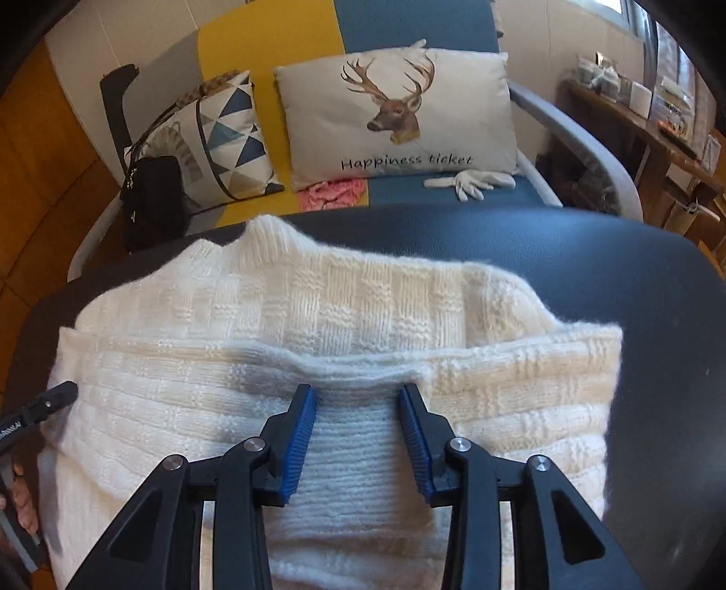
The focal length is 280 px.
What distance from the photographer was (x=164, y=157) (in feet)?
1.57

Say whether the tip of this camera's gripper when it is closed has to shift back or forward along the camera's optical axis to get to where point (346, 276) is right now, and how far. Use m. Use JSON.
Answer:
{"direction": "forward", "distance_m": 0.029}

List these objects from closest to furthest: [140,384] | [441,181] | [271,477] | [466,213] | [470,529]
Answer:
[470,529]
[271,477]
[140,384]
[466,213]
[441,181]

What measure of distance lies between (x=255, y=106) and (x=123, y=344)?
2.028 feet

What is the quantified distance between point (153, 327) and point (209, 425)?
0.366 ft

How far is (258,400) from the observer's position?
124 mm

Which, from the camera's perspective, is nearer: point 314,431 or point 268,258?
point 314,431

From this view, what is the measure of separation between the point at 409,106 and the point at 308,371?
0.53 meters

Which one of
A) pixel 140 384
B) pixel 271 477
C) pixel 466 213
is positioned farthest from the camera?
pixel 466 213

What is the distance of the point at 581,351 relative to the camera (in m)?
0.10

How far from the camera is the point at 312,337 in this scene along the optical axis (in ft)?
0.49

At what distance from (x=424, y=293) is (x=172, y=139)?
0.73 meters

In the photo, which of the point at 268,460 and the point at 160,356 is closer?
the point at 268,460

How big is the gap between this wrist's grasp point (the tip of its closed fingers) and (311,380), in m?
0.02

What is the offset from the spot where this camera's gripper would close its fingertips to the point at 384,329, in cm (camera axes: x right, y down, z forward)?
(1.3, -3.1, 1.7)

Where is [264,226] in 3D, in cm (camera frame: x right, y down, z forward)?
(-6.6, -6.6, 18.5)

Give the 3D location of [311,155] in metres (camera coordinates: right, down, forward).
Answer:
(-0.094, -0.340, 0.512)

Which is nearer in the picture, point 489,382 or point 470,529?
point 470,529

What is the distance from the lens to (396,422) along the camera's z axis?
11.0 centimetres

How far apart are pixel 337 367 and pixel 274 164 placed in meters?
0.64

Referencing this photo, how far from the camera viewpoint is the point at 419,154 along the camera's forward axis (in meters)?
0.48

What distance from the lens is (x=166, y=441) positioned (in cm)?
11.6

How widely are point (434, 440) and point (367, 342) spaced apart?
7.2 centimetres

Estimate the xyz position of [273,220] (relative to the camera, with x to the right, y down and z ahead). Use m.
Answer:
(-0.059, -0.070, 0.185)

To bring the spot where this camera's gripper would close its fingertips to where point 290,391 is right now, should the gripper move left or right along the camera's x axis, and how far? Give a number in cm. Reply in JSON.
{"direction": "left", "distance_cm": 3.1}

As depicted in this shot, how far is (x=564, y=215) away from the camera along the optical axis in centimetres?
18.4

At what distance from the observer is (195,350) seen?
138mm
